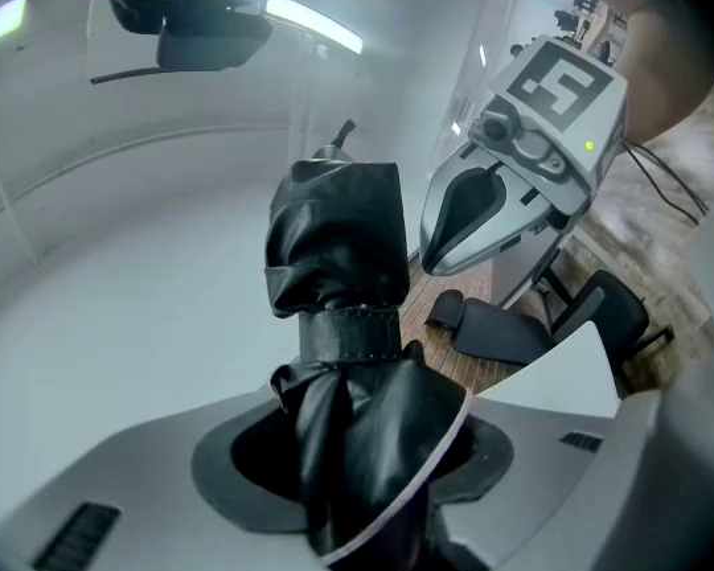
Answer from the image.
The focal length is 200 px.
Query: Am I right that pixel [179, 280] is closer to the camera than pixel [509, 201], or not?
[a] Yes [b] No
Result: [b] No
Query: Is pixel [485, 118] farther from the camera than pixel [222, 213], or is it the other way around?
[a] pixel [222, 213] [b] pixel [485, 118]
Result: [a] pixel [222, 213]
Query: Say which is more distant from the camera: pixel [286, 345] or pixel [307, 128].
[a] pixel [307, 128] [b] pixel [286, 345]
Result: [a] pixel [307, 128]
